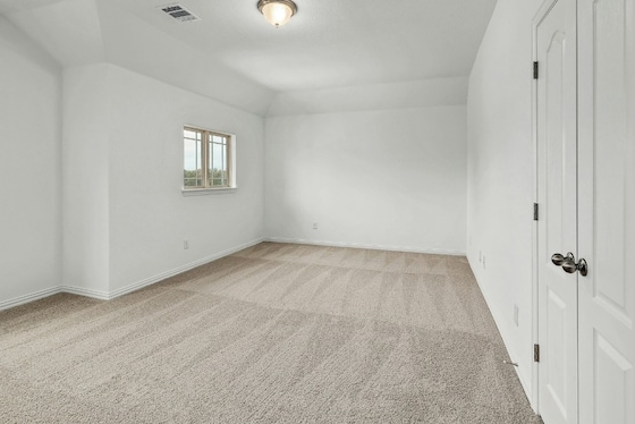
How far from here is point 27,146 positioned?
3.34m

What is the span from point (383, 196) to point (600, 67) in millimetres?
4786

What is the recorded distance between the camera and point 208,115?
16.0ft

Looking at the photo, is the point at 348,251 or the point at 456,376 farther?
the point at 348,251

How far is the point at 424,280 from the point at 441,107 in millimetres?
2958

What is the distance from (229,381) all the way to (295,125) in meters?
4.98

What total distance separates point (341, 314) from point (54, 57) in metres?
3.88

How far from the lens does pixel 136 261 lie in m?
3.84

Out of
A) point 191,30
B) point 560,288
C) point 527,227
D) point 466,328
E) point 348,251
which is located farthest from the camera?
point 348,251

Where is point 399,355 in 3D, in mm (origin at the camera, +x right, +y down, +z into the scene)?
(581, 1004, 2352)

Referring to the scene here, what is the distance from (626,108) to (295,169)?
5.63 metres

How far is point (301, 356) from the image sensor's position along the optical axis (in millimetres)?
2359

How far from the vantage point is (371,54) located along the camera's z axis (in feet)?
13.0

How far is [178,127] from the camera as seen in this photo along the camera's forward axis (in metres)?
4.35

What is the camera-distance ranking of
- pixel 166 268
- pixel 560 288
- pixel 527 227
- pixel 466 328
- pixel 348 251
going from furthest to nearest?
pixel 348 251 > pixel 166 268 > pixel 466 328 > pixel 527 227 > pixel 560 288

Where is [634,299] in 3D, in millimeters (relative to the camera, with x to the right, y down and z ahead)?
(872, 241, 892)

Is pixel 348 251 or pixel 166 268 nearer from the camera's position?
pixel 166 268

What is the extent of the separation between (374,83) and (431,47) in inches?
59.8

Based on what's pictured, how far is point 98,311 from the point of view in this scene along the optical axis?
3.21 meters

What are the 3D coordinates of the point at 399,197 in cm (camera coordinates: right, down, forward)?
(144, -25, 574)

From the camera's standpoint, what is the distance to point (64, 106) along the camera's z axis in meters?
3.61

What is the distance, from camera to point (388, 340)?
258 cm

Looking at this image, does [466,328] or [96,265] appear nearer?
[466,328]
